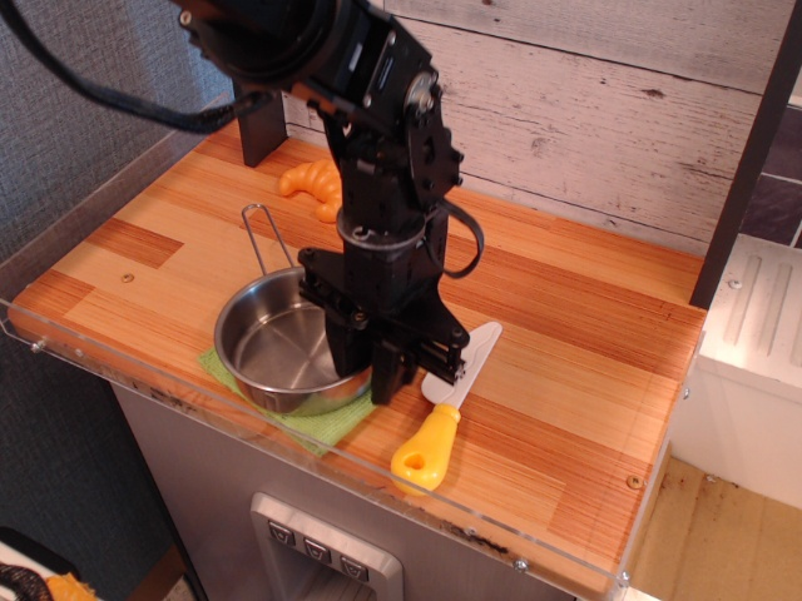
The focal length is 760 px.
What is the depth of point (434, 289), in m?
0.371
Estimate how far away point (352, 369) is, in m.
0.413
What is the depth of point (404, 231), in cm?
33.2
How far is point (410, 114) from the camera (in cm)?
27.9
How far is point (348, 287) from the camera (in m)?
0.364
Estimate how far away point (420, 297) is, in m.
0.367
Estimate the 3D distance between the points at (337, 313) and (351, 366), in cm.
4.1
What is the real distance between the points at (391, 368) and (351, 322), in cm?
3.4
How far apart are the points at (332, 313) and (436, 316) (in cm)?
5.6
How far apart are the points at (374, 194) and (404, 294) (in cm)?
6.2
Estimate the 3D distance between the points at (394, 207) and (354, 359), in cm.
11.9
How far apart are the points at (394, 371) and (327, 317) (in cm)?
4.4
